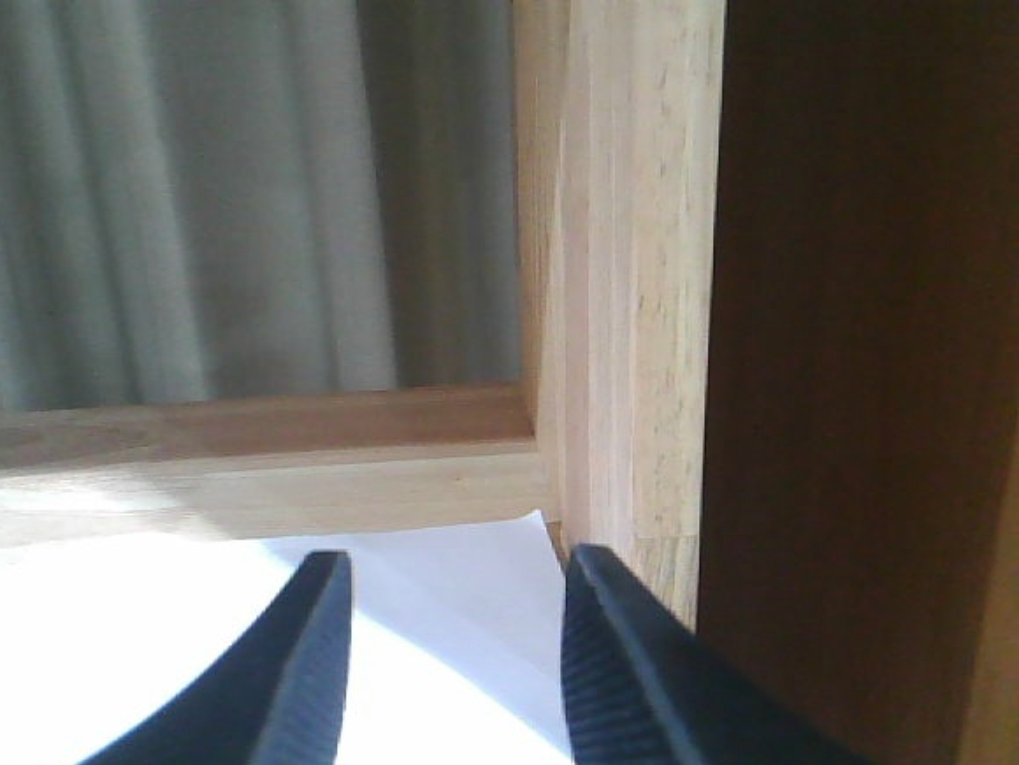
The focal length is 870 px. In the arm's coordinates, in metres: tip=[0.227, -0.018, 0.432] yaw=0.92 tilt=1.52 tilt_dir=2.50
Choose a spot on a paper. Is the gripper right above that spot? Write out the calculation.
Paper: at (32, 658)
Going straight down, the gripper lands: below the image
Gap right in the image: about -0.141 m
Gap up in the image: about 0.130 m
Image right, in the arm's axes = (cos(yaw), sin(yaw)) = (cos(0.92), sin(0.92)) = (0.606, 0.796)
Image up, in the arm's axes = (-sin(yaw), cos(yaw)) = (-0.796, 0.606)
Move = gap right * image right + gap up * image up = -0.141 * (0.606, 0.796) + 0.130 * (-0.796, 0.606) = (-0.189, -0.033) m
Target = tip + move = (0.227, -0.018) + (-0.189, -0.033) = (0.038, -0.051) m
Length of the move = sqrt((-0.189)^2 + (-0.033)^2) = 0.192 m
Lined up (within 0.02 m)? 0.192 >= 0.02, so no
